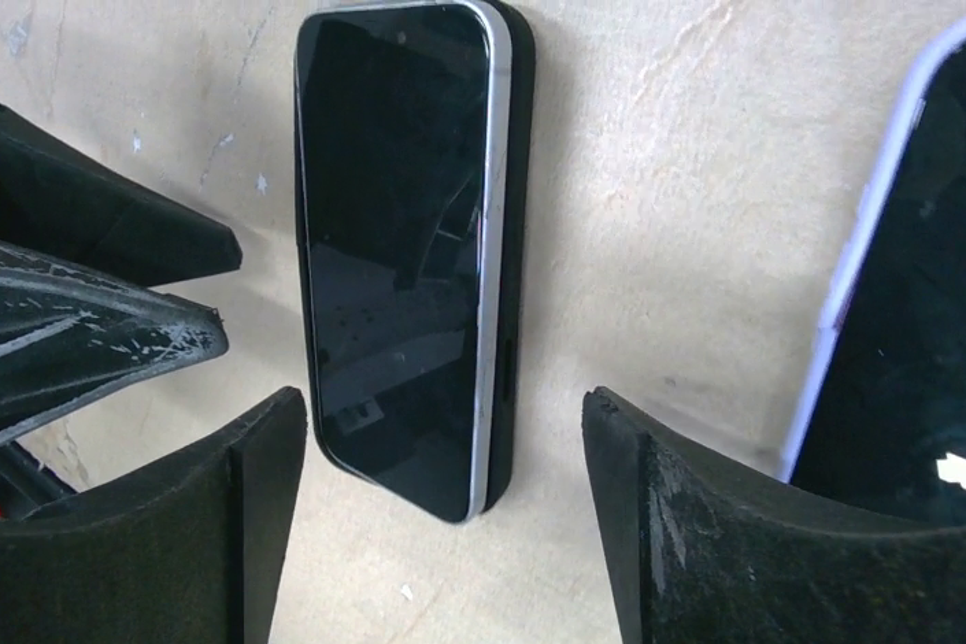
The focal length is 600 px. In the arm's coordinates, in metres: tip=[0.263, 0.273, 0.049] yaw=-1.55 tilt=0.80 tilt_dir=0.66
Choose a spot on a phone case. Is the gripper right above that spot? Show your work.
Phone case: at (517, 233)
Spot straight below the gripper: (490, 372)
Error right in the picture: about 0.004 m
Error up in the picture: about 0.039 m
Picture right, in the arm's axes = (cos(yaw), sin(yaw)) = (cos(-1.55), sin(-1.55)) = (0.021, -1.000)
Picture up, in the arm's axes = (-sin(yaw), cos(yaw)) = (1.000, 0.021)
Move = error right * picture right + error up * picture up = 0.004 * (0.021, -1.000) + 0.039 * (1.000, 0.021) = (0.039, -0.003) m
Goal = tip + move = (0.263, 0.273) + (0.039, -0.003) = (0.302, 0.270) m
Distance to move = sqrt(0.039^2 + (-0.003)^2) = 0.039 m
Lined up (within 0.02 m)? 0.039 >= 0.02, so no
